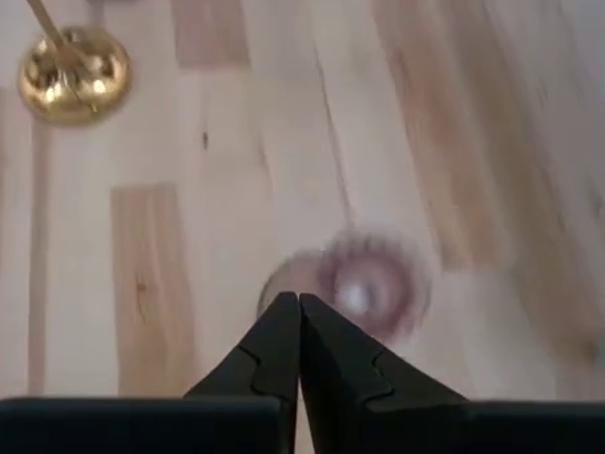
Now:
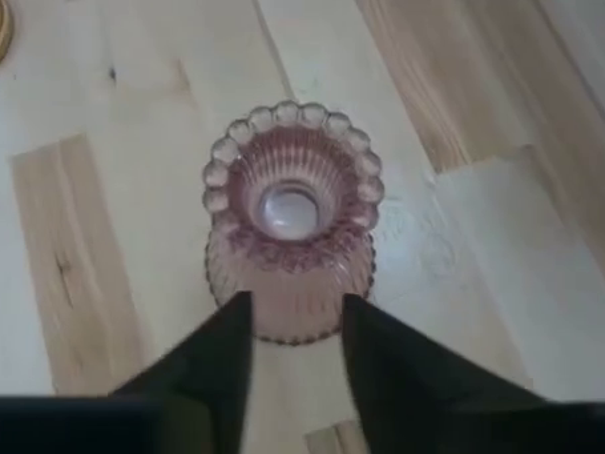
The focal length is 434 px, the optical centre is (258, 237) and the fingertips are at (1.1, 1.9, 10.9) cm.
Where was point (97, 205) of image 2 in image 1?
[176, 243]
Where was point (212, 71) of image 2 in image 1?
[285, 153]
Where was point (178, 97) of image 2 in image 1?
[256, 170]
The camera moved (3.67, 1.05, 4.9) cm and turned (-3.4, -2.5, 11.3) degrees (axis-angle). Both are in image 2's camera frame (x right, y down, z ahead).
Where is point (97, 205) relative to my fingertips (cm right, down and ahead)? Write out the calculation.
In image 1: (176, 243)
Lens distortion: small
Corrected for the turn = (176, 243) rotated by (3.4, 2.5, -11.3) degrees = (196, 231)
Shift in x = 196 − 97 = 99 px
Pixels from centre = 196 − 258 = -62 px
Depth = (focal length × move right − pixels from centre × move ahead) / shift = (434 × 3.67 − (-62) × 4.9) / 99 = (1592.78 − (-303.8)) / 99 = 1896.58 / 99 = 19.2 cm
Right of the camera = (x − centre x) × depth / focal length = (97 − 258) × 19.2 / 434 = -7.1 cm
Down from the camera = (y − centre y) × depth / focal length = (205 − 237) × 19.2 / 434 = -1.4 cm
Offset = (right, down, depth) − fingertips = (-7.1, -1.4, 19.2) − (1.1, 1.9, 10.9) = (-8.2, -3.3, 8.3) cm
Is that point where the fingertips would close? no
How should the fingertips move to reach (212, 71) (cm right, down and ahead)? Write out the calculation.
In image 1: (285, 153)
Lens distortion: small
Corrected for the turn = (285, 153) rotated by (3.4, 2.5, -11.3) degrees = (285, 120)
Shift in x = 285 − 212 = 73 px
Pixels from centre = 285 − 258 = 27 px
Depth = (focal length × move right − pixels from centre × move ahead) / shift = (434 × 3.67 − 27 × 4.9) / 73 = (1592.78 − 132.3) / 73 = 1460.48 / 73 = 20.0 cm
Right of the camera = (x − centre x) × depth / focal length = (212 − 258) × 20.0 / 434 = -2.1 cm
Down from the camera = (y − centre y) × depth / focal length = (71 − 237) × 20.0 / 434 = -7.6 cm
Offset = (right, down, depth) − fingertips = (-2.1, -7.6, 20.0) − (1.1, 1.9, 10.9) = (-3.2, -9.5, 9.1) cm
Is that point where the fingertips would close? no
